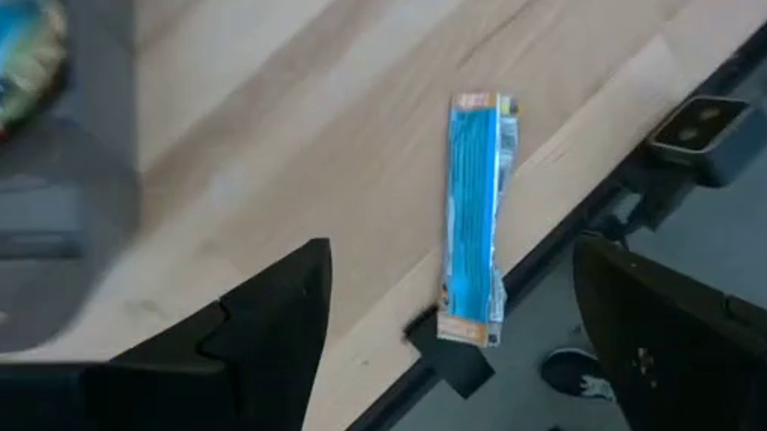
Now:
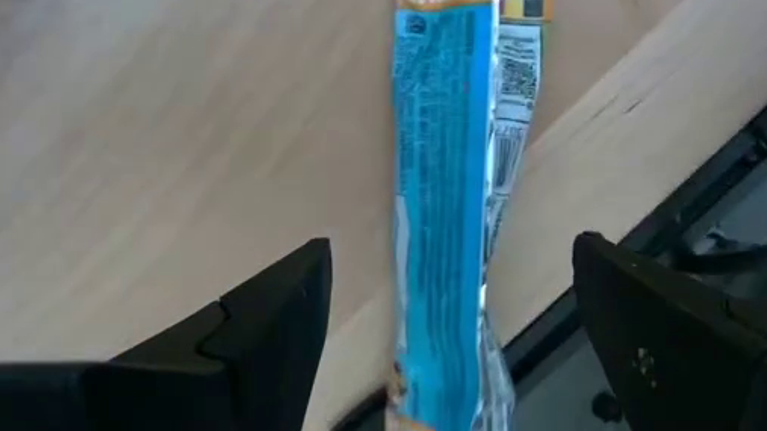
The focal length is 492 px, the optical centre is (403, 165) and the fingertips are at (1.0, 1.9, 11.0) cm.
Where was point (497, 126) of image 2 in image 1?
[499, 163]
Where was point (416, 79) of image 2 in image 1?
[461, 140]
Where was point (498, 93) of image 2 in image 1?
[499, 148]
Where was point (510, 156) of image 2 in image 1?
[504, 177]
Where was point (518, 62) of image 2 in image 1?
[507, 134]
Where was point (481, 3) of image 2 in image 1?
[491, 107]
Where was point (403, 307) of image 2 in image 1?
[450, 252]
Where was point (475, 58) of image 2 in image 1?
[489, 132]
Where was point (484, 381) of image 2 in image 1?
[492, 287]
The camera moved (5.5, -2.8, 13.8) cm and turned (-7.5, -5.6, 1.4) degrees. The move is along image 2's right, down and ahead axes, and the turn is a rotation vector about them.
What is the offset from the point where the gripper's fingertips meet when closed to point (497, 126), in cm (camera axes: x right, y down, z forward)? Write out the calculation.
Same point in image 1: (499, 163)
Lens distortion: small
Corrected for the turn = (499, 163) rotated by (7.5, 5.6, -1.4) degrees = (550, 94)
Shift in x = 550 − 497 = 53 px
Pixels from centre = 550 − 403 = 147 px
Depth = (focal length × move right − pixels from centre × move ahead) ÷ shift = (492 × 5.5 − 147 × 13.8) ÷ 53 = (2706 − 2028.6) ÷ 53 = 677.4 ÷ 53 = 12.8 cm
Right of the camera = (x − centre x) × depth ÷ focal length = (497 − 403) × 12.8 ÷ 492 = 2.4 cm
Down from the camera = (y − centre y) × depth ÷ focal length = (126 − 165) × 12.8 ÷ 492 = -1.0 cm
From the fingertips = (right, down, depth) − fingertips = (2.4, -1.0, 12.8) − (1.0, 1.9, 11.0) = (1.4, -2.9, 1.8) cm
Between the fingers? no
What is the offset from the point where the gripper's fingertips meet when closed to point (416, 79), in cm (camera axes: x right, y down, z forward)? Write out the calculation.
Same point in image 1: (461, 140)
Lens distortion: small
Corrected for the turn = (461, 140) rotated by (7.5, 5.6, -1.4) degrees = (510, 72)
Shift in x = 510 − 416 = 94 px
Pixels from centre = 510 − 403 = 107 px
Depth = (focal length × move right − pixels from centre × move ahead) ÷ shift = (492 × 5.5 − 107 × 13.8) ÷ 94 = (2706 − 1476.6) ÷ 94 = 1229.4 ÷ 94 = 13.1 cm
Right of the camera = (x − centre x) × depth ÷ focal length = (416 − 403) × 13.1 ÷ 492 = 0.3 cm
Down from the camera = (y − centre y) × depth ÷ focal length = (79 − 165) × 13.1 ÷ 492 = -2.3 cm
From the fingertips = (right, down, depth) − fingertips = (0.3, -2.3, 13.1) − (1.0, 1.9, 11.0) = (-0.7, -4.2, 2.1) cm
Between the fingers? no
